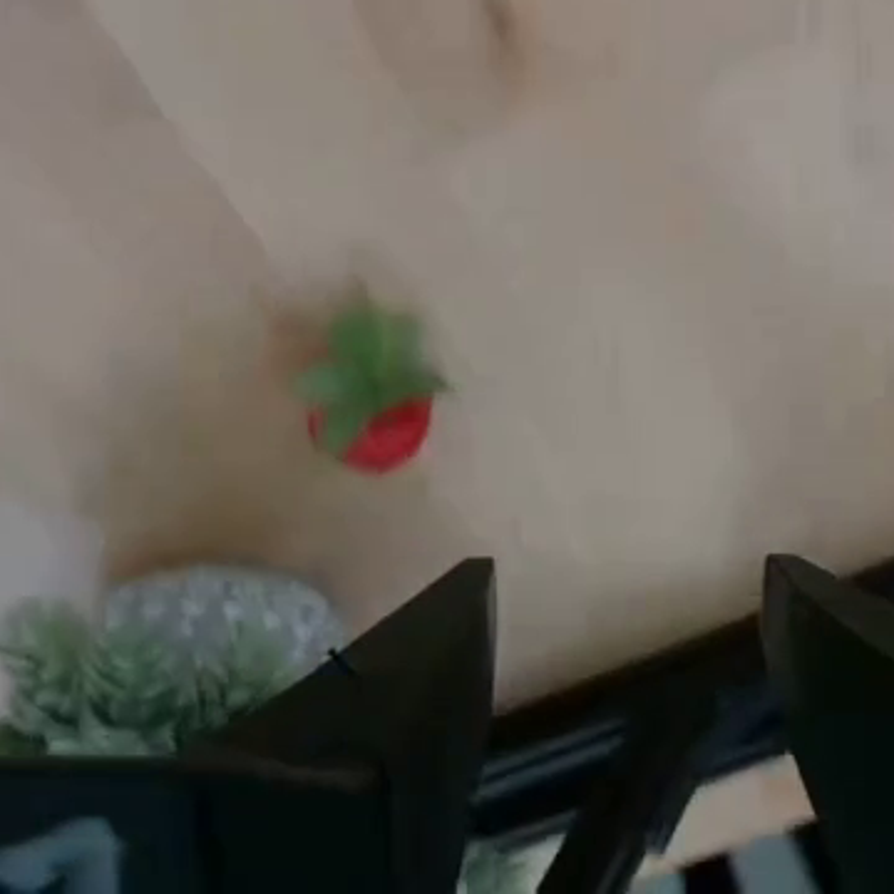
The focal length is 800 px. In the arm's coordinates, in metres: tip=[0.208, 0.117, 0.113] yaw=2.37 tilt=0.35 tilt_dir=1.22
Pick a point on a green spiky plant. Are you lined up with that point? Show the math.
Green spiky plant: pixel (152, 649)
Going straight down, the gripper lands at: (522, 226)
Gap right in the picture ≈ -0.098 m
Gap up in the picture ≈ -0.074 m
Picture right, in the arm's axes = (cos(yaw), sin(yaw)) = (cos(2.37), sin(2.37)) = (-0.717, 0.697)
Picture up, in the arm's axes = (-sin(yaw), cos(yaw)) = (-0.697, -0.717)
Move = gap right × picture right + gap up × picture up = -0.098 × (-0.717, 0.697) + (-0.074) × (-0.697, -0.717) = (0.122, -0.015) m
New position = tip + move = (0.208, 0.117) + (0.122, -0.015) = (0.330, 0.102) m
Length of the move = √(0.122² + (-0.015)²) = 0.123 m
Lined up (within 0.02 m)? 0.123 ≥ 0.02, so no
